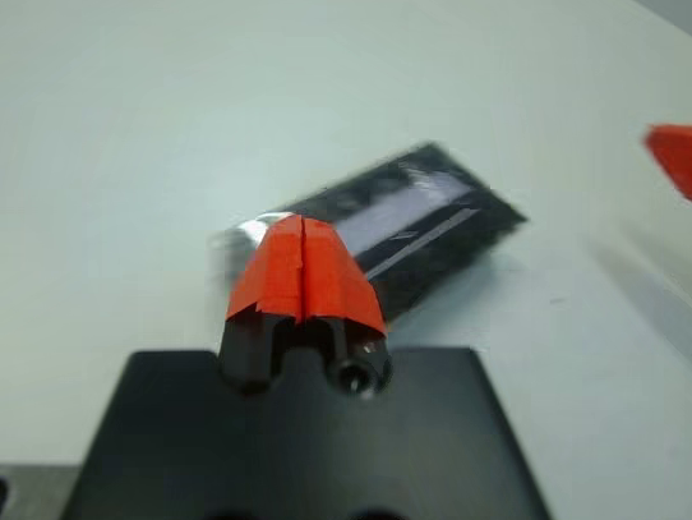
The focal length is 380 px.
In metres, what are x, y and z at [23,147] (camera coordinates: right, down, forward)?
(-0.131, -0.046, 0.142)

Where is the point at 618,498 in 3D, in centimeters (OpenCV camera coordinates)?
(9.4, 8.3, 14.0)

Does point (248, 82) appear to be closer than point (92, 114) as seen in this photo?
No

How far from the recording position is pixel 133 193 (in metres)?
0.15

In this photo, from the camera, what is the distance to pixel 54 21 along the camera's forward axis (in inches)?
7.50

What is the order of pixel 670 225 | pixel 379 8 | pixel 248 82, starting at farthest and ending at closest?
pixel 379 8
pixel 670 225
pixel 248 82

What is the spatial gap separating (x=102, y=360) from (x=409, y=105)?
0.709 feet

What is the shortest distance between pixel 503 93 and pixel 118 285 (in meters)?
0.28

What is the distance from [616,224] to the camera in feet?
0.77

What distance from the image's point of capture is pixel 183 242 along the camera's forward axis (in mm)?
141

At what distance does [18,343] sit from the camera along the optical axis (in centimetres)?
10.4

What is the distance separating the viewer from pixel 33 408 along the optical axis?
0.319 feet

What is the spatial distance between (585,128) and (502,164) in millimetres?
107

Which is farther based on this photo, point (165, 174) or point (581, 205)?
point (581, 205)

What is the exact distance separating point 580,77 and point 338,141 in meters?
0.27

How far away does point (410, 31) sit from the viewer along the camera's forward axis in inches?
12.02

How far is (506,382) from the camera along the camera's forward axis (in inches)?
5.97

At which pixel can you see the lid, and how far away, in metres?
(415, 214), 0.155 metres
